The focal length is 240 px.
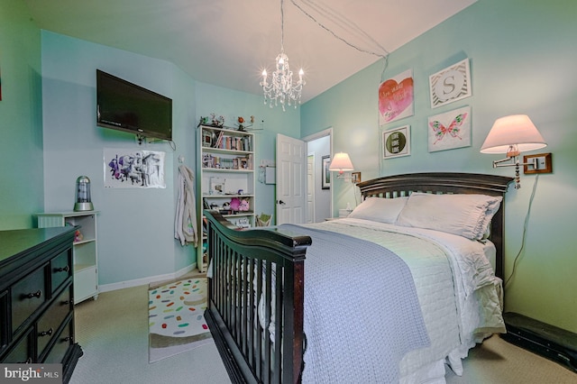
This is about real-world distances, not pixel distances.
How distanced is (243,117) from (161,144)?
4.91 feet

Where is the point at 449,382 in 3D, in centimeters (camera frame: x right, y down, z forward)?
(95, 113, 139)

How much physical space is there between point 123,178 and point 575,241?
4232 mm

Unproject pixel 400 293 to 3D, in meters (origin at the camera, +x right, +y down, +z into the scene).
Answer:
(0.56, 0.51, 1.17)

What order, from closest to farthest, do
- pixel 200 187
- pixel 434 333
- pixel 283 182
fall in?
1. pixel 434 333
2. pixel 200 187
3. pixel 283 182

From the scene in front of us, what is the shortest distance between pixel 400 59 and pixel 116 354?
3906 millimetres

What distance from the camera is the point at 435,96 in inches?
97.5

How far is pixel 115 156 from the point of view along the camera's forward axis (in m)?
2.81

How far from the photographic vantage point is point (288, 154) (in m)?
4.27

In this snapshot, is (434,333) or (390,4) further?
(390,4)

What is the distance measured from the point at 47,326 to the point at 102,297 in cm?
168

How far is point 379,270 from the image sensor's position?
1.16 meters

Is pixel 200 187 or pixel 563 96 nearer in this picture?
pixel 563 96

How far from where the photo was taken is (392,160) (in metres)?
2.94

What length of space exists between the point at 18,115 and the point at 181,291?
2192mm

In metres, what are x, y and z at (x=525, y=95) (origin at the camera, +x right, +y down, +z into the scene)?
(1.88, -0.77, 1.87)

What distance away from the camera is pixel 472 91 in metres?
2.19

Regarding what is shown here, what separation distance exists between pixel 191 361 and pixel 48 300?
2.97 ft

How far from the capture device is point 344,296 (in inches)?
38.8

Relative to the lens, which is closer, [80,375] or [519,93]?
[80,375]

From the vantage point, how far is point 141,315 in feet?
7.17

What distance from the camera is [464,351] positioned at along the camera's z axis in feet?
5.10

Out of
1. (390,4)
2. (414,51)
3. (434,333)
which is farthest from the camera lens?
(414,51)
